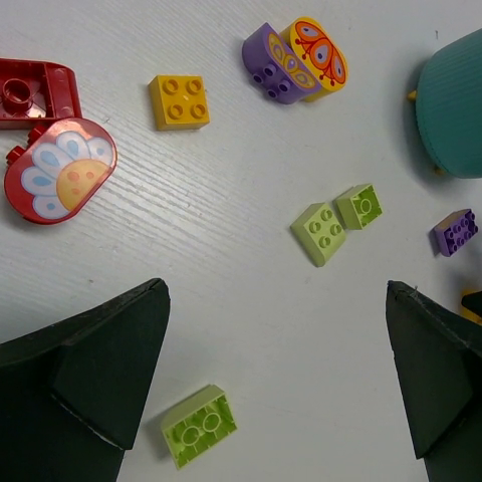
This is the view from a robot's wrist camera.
Prompt: Which vertical direction in the frame gets the yellow brick at [180, 105] over to the green brick at [200, 422]?
Response: down

Prompt: Along the image's horizontal axis, which side of the jaws does the yellow brick at [180, 105] fall on?
Response: left

Prompt: Does a move to the right take the gripper away from the green brick at [200, 422]?
Response: yep

